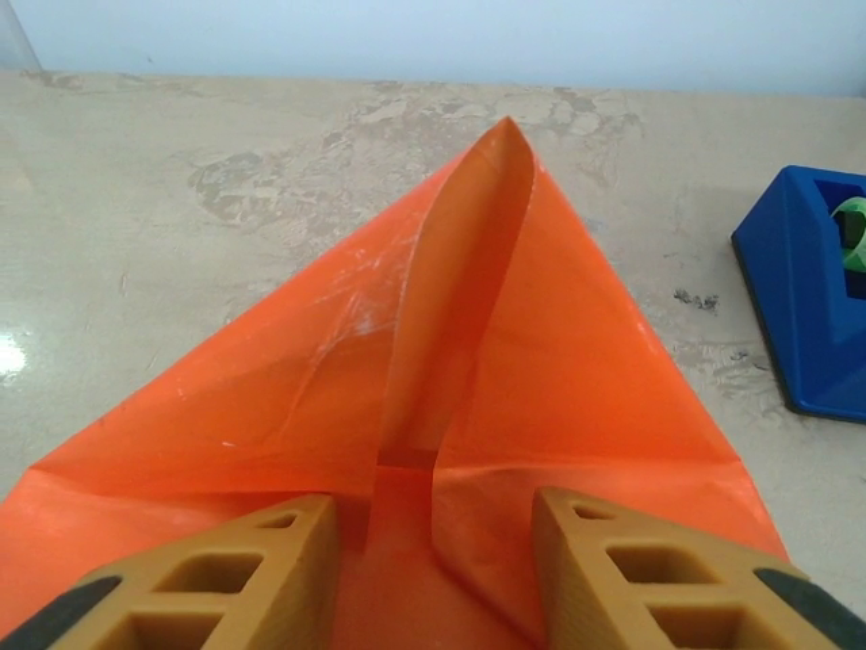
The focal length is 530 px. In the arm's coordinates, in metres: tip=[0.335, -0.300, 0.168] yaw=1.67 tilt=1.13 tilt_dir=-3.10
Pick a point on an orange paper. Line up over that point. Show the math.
Orange paper: at (582, 366)
Where the gripper would land: (381, 641)
Gap right in the picture: about 0.023 m
Gap up in the picture: about 0.020 m
Picture right, in the arm's axes = (cos(yaw), sin(yaw)) = (cos(1.67), sin(1.67)) = (-0.099, 0.995)
Picture up, in the arm's axes = (-sin(yaw), cos(yaw)) = (-0.995, -0.099)
Move = gap right * picture right + gap up * picture up = 0.023 * (-0.099, 0.995) + 0.020 * (-0.995, -0.099) = (-0.022, 0.021) m
Target = tip + move = (0.335, -0.300) + (-0.022, 0.021) = (0.313, -0.279) m
Length of the move = sqrt((-0.022)^2 + 0.021^2) = 0.030 m
Already lined up (within 0.02 m)? 0.030 >= 0.02, so no
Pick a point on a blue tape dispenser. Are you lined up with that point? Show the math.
Blue tape dispenser: at (809, 291)
Where the gripper would land: (381, 641)
Gap right in the picture: about 0.232 m
Gap up in the picture: about 0.172 m
Picture right, in the arm's axes = (cos(yaw), sin(yaw)) = (cos(1.67), sin(1.67)) = (-0.099, 0.995)
Picture up, in the arm's axes = (-sin(yaw), cos(yaw)) = (-0.995, -0.099)
Move = gap right * picture right + gap up * picture up = 0.232 * (-0.099, 0.995) + 0.172 * (-0.995, -0.099) = (-0.194, 0.214) m
Target = tip + move = (0.335, -0.300) + (-0.194, 0.214) = (0.141, -0.086) m
Length of the move = sqrt((-0.194)^2 + 0.214^2) = 0.289 m
Lined up (within 0.02 m)? 0.289 >= 0.02, so no
